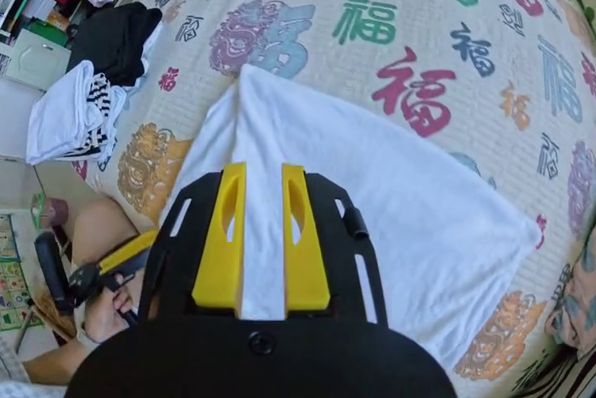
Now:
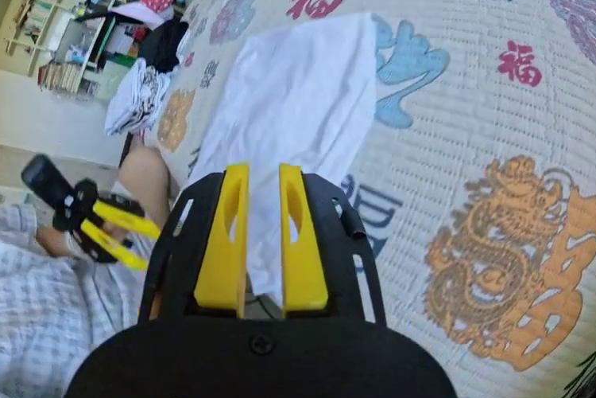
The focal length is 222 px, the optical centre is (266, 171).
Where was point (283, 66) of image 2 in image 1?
[373, 182]
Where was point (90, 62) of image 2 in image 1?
[3, 30]
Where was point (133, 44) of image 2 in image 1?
[54, 8]
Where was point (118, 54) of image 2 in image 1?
[34, 20]
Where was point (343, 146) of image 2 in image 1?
[431, 288]
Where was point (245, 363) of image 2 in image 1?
on the gripper
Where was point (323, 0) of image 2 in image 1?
[425, 107]
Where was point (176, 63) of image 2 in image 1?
[141, 73]
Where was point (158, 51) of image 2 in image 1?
[118, 56]
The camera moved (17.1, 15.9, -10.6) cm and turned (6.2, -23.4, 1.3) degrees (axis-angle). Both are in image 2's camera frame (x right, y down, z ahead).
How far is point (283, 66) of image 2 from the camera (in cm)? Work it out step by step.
Same point in image 1: (373, 182)
Lens distortion: too large to triangulate
Estimated depth ≈ 26.0 cm
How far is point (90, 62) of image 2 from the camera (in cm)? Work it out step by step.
Same point in image 1: (3, 30)
Lens distortion: too large to triangulate
Estimated depth ≈ 140.8 cm
